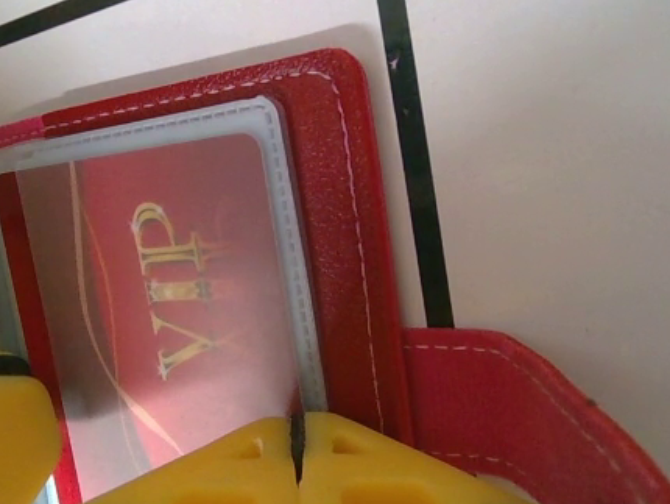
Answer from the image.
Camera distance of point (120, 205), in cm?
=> About 10 centimetres.
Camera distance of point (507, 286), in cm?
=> About 9 centimetres.
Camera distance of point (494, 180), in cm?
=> About 8 centimetres.
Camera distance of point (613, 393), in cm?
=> About 8 centimetres.
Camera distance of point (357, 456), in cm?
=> About 8 centimetres.
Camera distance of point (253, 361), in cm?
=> About 10 centimetres.
